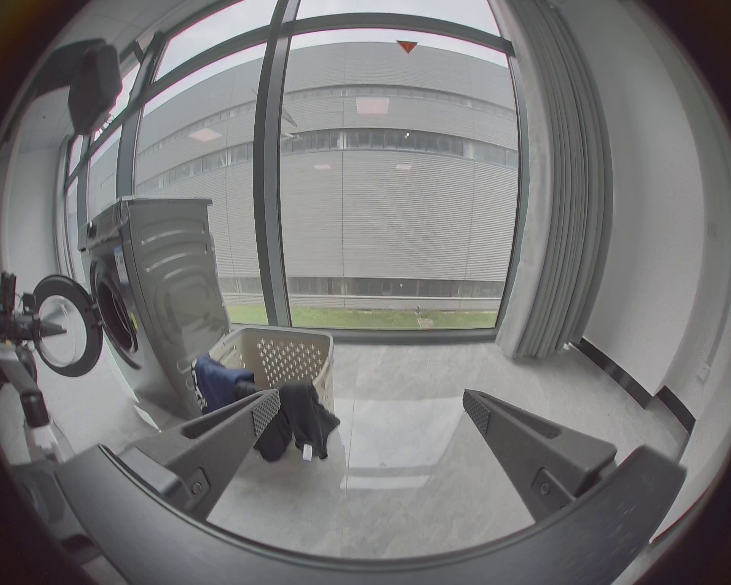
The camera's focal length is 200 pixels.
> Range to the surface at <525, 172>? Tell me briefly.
Looks like 86.4 centimetres.
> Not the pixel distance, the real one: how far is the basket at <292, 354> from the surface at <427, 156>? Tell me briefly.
Somewhere around 116.3 centimetres.
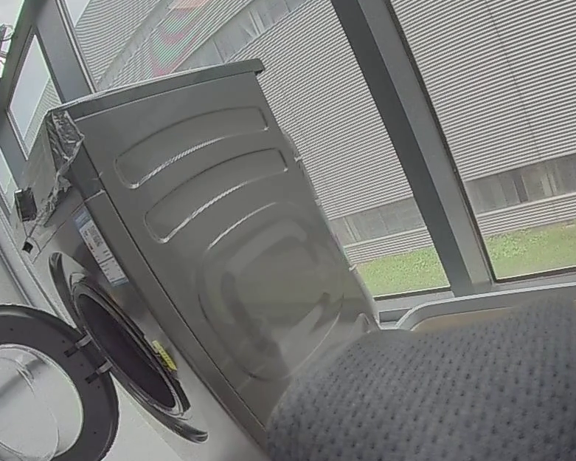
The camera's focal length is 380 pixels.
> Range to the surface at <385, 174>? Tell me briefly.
Looks like 108.0 centimetres.
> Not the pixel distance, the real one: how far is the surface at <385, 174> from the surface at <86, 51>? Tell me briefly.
Somewhere around 160.9 centimetres.
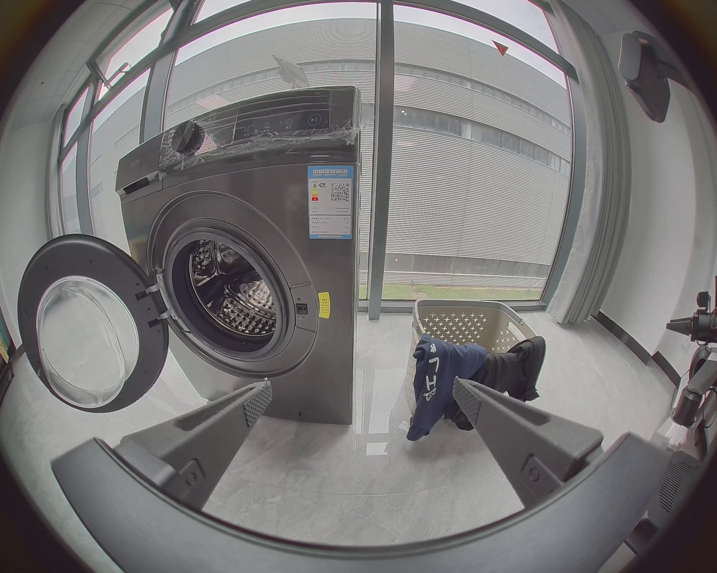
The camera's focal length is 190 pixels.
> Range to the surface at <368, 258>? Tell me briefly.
Looks like 102.9 centimetres.
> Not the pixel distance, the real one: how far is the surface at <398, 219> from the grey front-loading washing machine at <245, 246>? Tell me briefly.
Somewhere around 89.6 centimetres.
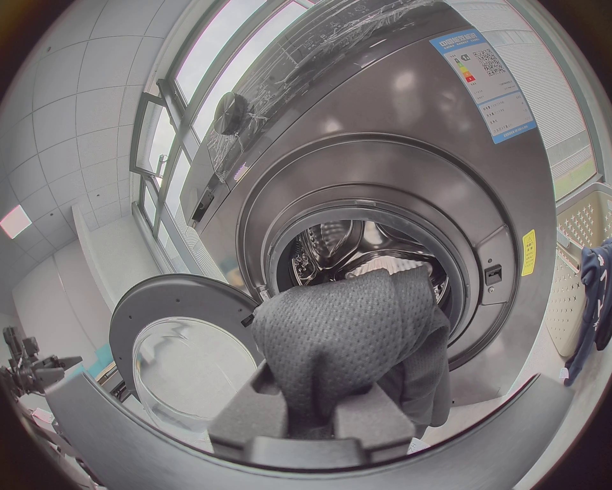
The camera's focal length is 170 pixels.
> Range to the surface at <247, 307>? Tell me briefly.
Looks like 31.4 centimetres.
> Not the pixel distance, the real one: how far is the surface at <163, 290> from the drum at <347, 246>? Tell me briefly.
Somewhere around 50.1 centimetres.
